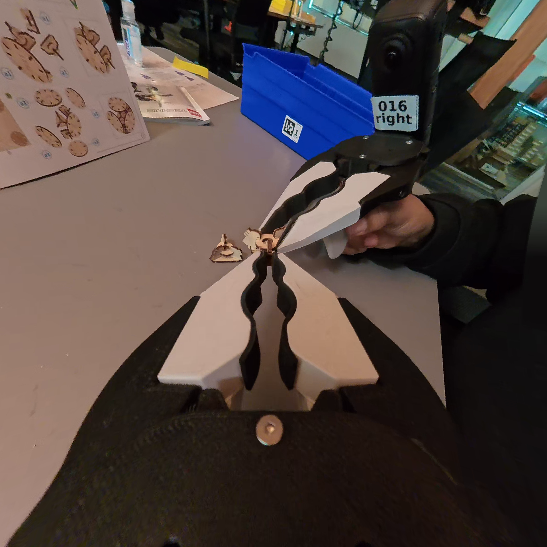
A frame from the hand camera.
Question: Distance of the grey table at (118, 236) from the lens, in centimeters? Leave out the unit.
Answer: 21.2

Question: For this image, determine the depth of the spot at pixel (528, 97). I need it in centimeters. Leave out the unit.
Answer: 353.0

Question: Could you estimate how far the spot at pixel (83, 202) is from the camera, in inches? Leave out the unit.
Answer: 8.8

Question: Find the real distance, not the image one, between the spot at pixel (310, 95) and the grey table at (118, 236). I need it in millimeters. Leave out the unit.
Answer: 354

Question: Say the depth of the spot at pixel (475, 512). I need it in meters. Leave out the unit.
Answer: 0.041

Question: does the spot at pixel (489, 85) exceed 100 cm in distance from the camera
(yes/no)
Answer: Yes

